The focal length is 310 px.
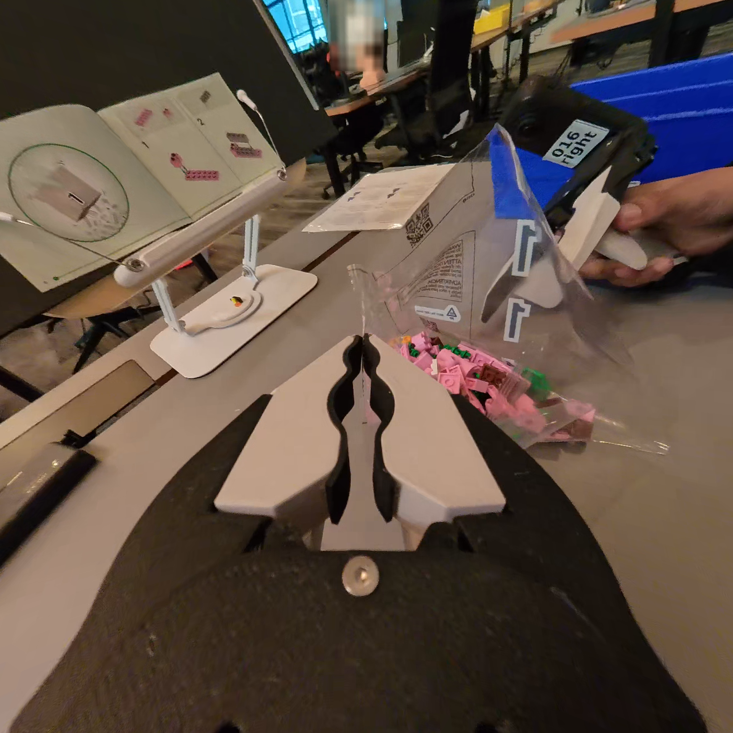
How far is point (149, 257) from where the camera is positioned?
10.29 inches

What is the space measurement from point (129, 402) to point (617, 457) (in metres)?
0.478

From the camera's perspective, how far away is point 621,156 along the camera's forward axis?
0.681 ft

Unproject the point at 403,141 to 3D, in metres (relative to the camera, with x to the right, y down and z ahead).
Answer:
(0.239, -1.461, 1.992)

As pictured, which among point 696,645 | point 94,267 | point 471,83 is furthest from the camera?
point 471,83

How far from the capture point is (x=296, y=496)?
2.60 inches

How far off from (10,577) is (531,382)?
1.402ft

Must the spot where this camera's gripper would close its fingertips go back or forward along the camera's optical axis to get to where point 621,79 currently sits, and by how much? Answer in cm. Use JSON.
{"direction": "forward", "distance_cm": 25.7}

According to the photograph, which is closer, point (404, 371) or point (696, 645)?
point (404, 371)

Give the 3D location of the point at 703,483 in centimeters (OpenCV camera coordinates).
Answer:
(19.3, 6.7, 17.6)

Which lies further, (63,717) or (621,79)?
(621,79)

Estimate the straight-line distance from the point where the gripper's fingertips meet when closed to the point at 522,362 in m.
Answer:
0.111

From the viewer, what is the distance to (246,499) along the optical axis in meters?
0.066

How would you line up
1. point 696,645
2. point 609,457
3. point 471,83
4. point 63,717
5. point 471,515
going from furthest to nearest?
point 471,83 → point 609,457 → point 696,645 → point 471,515 → point 63,717

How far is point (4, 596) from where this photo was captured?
0.779 ft

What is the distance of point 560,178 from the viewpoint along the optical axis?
1.191 feet

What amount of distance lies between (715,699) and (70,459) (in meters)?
0.459

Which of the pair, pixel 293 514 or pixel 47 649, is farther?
pixel 47 649

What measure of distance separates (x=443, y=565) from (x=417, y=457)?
2.6 cm

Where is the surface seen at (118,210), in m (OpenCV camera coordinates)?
(-0.210, -0.132, 0.260)

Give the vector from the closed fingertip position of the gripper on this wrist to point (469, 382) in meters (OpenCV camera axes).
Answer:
(0.064, 0.024, 0.039)

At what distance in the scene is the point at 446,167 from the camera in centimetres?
63.5

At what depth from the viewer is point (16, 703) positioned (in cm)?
18.7

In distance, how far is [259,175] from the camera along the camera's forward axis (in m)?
0.342

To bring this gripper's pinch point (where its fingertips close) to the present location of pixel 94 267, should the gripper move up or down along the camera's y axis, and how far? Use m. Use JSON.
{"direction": "up", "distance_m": 0.066}

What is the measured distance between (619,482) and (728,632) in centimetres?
7.0

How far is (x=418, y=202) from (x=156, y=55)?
395 mm
